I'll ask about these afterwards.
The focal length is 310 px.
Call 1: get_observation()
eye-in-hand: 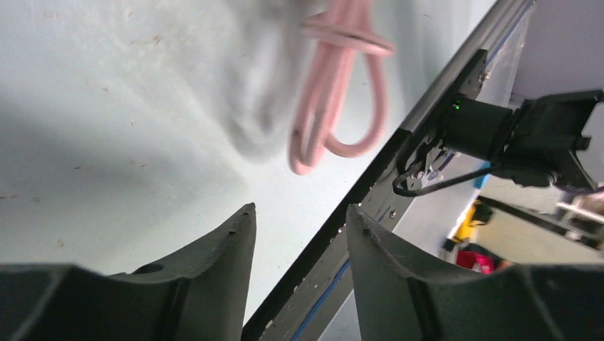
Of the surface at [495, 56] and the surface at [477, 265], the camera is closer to the surface at [495, 56].
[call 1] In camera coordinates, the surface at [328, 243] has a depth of 11.3 inches.
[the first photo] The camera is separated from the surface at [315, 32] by 5.1 inches.
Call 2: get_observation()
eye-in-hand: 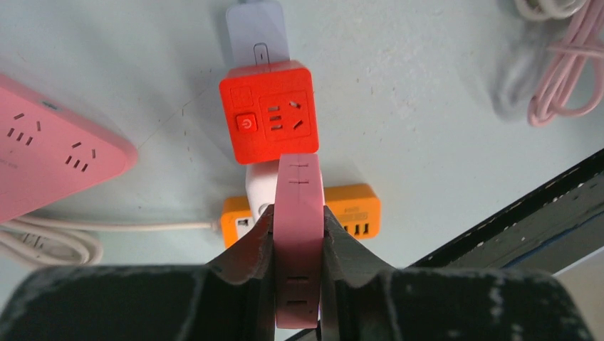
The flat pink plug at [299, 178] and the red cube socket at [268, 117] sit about 3.8 inches from each other.
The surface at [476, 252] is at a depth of 15.3 inches.
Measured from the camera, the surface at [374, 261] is 3.1 inches away.
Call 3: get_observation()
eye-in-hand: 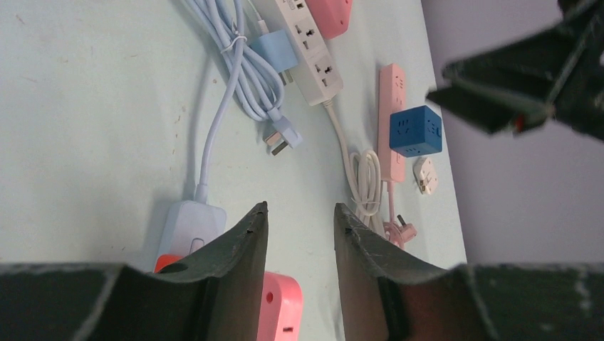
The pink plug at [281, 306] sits 6.3 inches from the camera.
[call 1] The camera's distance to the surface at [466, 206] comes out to 30.7 inches.
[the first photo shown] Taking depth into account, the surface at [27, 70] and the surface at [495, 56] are 20.0 inches apart.
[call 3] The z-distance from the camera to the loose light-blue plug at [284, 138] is 13.0 inches.
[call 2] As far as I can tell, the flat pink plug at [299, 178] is 4.5 inches from the camera.
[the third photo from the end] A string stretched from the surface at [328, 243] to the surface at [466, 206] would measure 24.8 inches.
